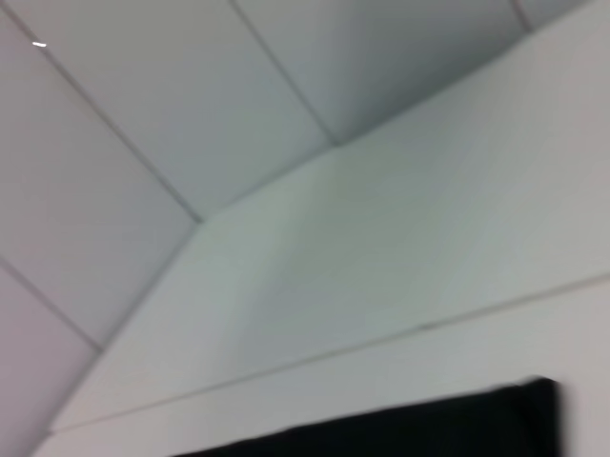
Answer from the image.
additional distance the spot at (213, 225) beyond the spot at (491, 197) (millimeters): 635
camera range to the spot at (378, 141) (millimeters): 991
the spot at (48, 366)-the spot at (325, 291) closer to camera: spot at (325, 291)
